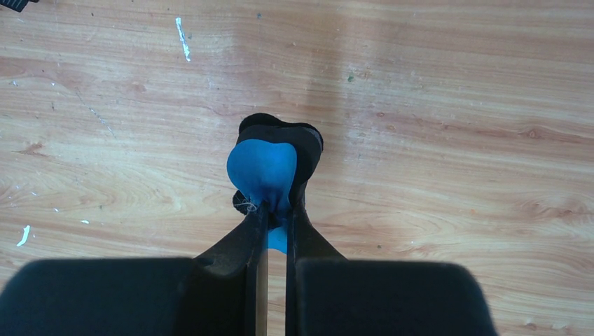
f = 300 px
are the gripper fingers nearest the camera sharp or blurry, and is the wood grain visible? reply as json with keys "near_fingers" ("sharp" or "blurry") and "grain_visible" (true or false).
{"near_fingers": "blurry", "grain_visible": true}
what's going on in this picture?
a dark gripper is reaching down to a blue and black object on a light wood-grain surface with a few small pale scraps on it.
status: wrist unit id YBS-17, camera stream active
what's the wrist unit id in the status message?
the wrist unit id is YBS-17.
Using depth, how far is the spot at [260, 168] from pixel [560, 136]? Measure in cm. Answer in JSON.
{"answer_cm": 19.9}
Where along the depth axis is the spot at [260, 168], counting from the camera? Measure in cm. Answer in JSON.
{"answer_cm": 11.6}
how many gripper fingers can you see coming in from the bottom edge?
there are two gripper fingers.
